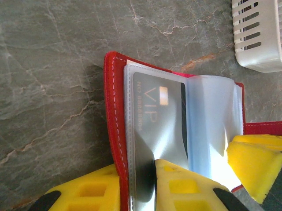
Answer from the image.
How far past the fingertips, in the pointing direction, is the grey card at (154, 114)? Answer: 14 mm.
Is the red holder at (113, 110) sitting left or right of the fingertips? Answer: Left.
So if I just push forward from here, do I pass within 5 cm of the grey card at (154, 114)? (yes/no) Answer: Yes.
